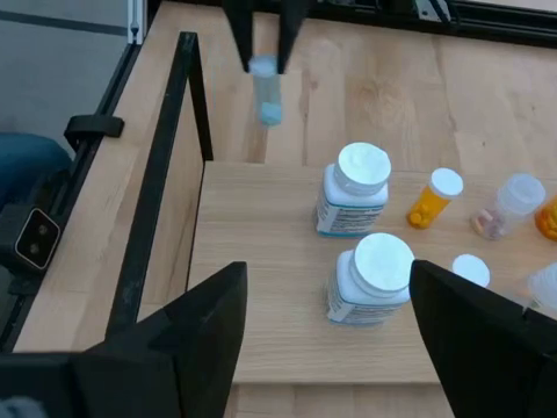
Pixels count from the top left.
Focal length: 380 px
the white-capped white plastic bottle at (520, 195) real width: 30 mm
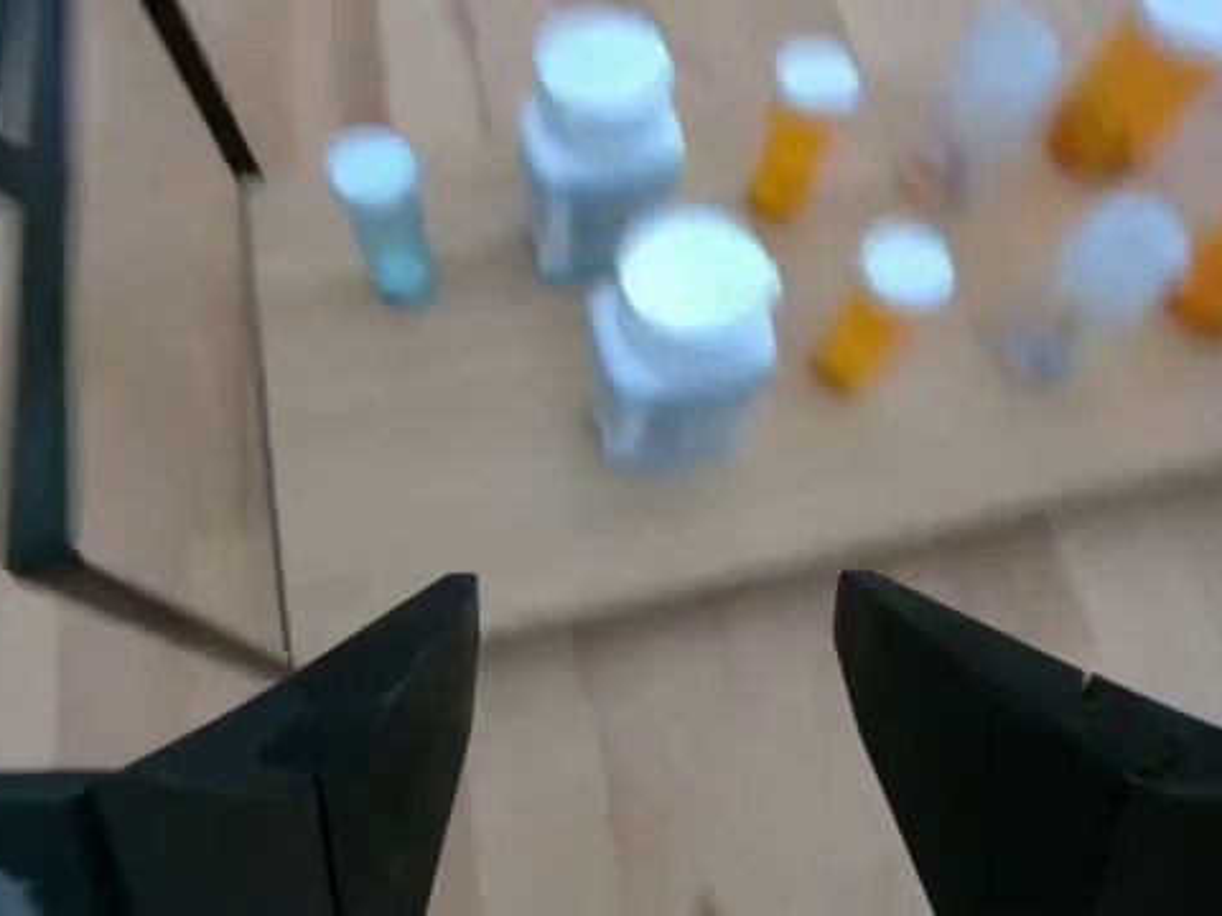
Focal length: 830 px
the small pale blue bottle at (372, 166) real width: 23 mm
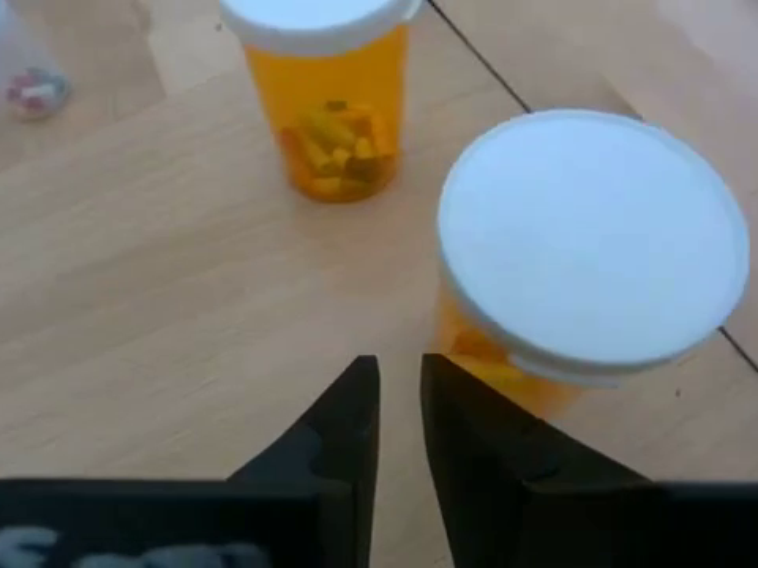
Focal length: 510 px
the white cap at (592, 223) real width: 45 mm
